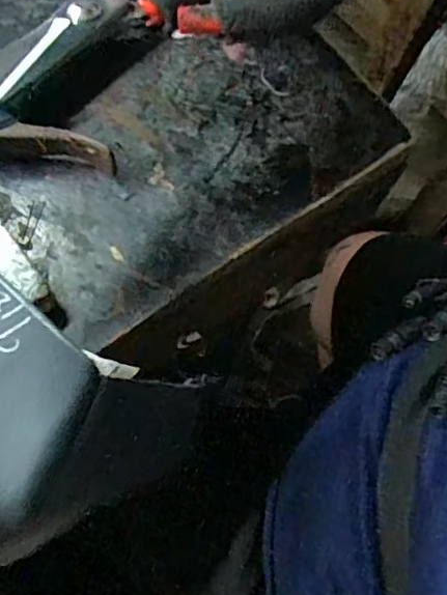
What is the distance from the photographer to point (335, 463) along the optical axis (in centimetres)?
34.1

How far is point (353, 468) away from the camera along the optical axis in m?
0.334

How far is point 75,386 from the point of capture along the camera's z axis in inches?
6.72

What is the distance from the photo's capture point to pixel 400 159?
12.40 inches

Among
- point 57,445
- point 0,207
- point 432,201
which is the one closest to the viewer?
point 57,445

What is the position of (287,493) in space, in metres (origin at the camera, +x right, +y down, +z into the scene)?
(0.037, 0.116, 0.356)

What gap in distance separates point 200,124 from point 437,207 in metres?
0.738

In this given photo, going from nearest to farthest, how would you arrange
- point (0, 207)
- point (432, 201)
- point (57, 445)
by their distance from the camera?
1. point (57, 445)
2. point (0, 207)
3. point (432, 201)

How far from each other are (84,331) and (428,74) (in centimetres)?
84.7

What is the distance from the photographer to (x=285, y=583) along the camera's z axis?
350 mm

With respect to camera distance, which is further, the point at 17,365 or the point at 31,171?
the point at 31,171

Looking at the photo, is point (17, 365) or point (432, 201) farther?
point (432, 201)

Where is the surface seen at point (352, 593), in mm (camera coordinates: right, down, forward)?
(65, 153, 314)

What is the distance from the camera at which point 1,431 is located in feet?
0.544

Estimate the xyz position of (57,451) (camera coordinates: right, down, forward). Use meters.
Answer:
(-0.047, 0.044, 0.164)

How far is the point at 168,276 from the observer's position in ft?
0.921

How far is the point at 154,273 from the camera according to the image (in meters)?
0.281

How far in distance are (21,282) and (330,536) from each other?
8.36 inches

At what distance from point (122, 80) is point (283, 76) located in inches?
3.27

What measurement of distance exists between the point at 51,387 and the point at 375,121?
0.226 metres

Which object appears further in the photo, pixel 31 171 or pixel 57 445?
pixel 31 171

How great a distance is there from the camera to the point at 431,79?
0.951 metres

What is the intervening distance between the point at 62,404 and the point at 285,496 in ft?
0.728
